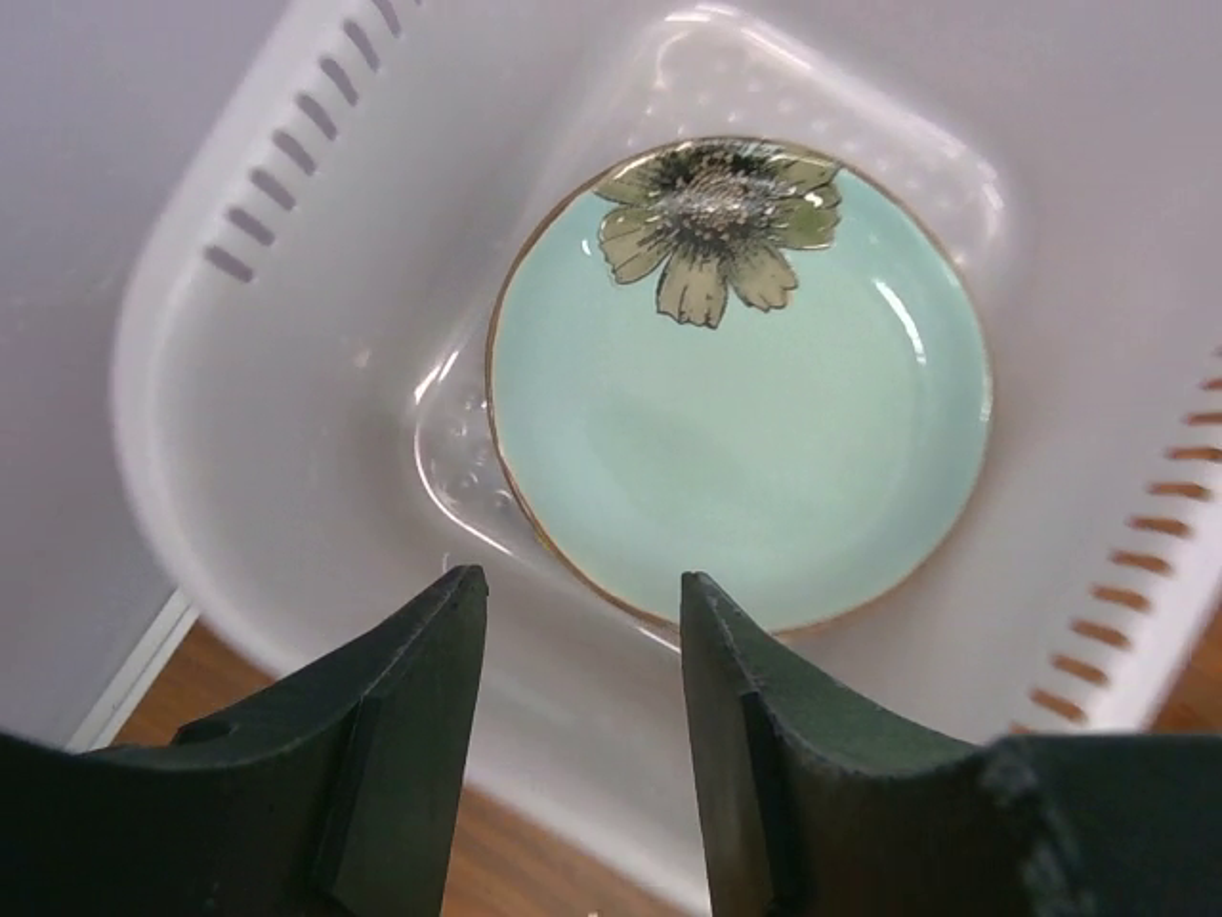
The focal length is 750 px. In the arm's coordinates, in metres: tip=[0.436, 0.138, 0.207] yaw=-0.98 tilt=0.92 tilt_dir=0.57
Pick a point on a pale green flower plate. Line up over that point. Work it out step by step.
Pale green flower plate: at (739, 390)
Where the gripper would land: (585, 555)
Gap right in the image ≈ 0.061 m
Gap up in the image ≈ 0.066 m
Image right, in the arm's axes = (cos(yaw), sin(yaw)) = (cos(-0.98), sin(-0.98)) = (0.557, -0.830)
Image up, in the arm's axes = (-sin(yaw), cos(yaw)) = (0.830, 0.557)
Move = gap right * image right + gap up * image up = 0.061 * (0.557, -0.830) + 0.066 * (0.830, 0.557) = (0.089, -0.014) m
New position = tip + move = (0.436, 0.138) + (0.089, -0.014) = (0.525, 0.124) m
Length of the move = sqrt(0.089^2 + (-0.014)^2) = 0.090 m
Lined up already (within 0.02 m)? 0.090 >= 0.02, so no
